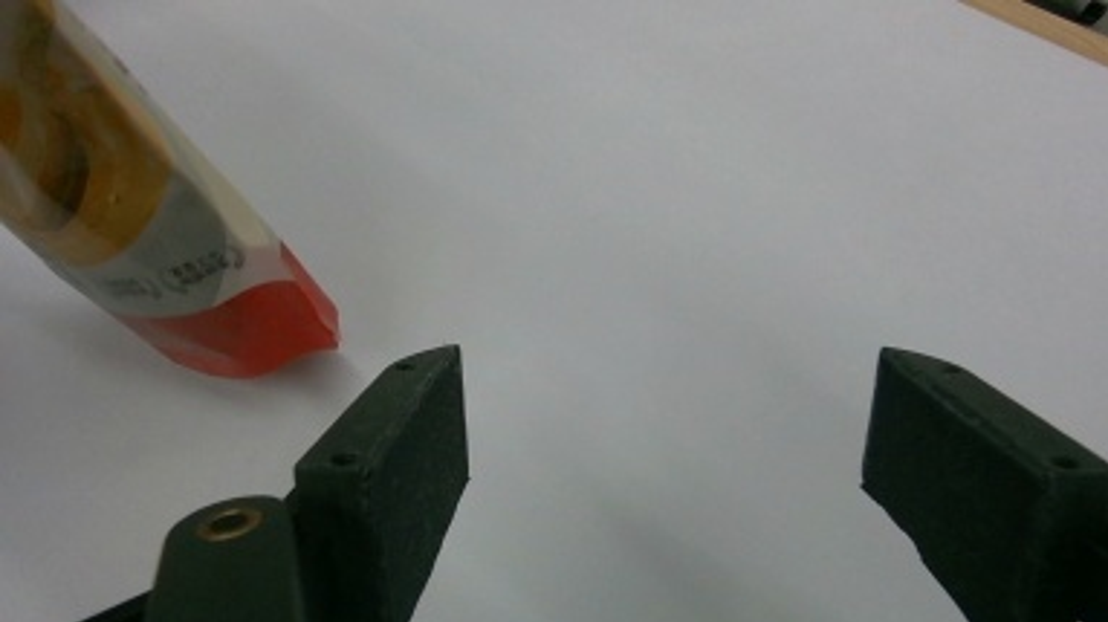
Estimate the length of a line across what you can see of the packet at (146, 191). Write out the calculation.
True size ≈ 3.7 cm
Opposite edges: (58, 272), (195, 148)
Apparent size = √((195 − 58)² + (272 − 148)²) = 185 px
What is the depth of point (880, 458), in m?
0.10
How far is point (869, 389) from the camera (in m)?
0.18
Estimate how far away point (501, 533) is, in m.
0.14
